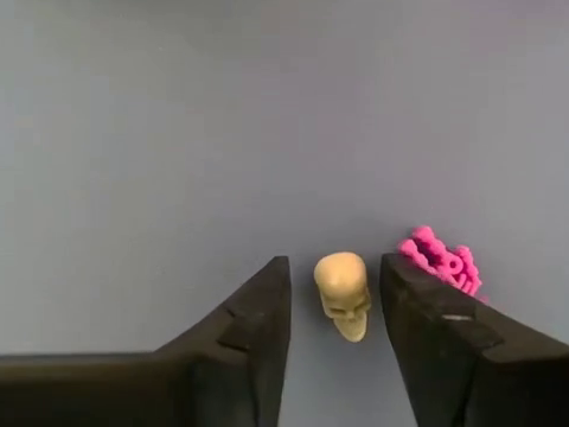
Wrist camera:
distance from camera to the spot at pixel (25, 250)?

Roughly 12.3 cm.

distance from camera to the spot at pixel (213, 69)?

Roughly 12.2 cm.

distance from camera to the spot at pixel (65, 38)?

Roughly 12.6 cm.

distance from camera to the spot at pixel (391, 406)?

Roughly 11.2 cm.

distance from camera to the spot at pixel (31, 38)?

Roughly 12.7 cm.

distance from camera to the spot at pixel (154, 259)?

Roughly 12.0 cm.

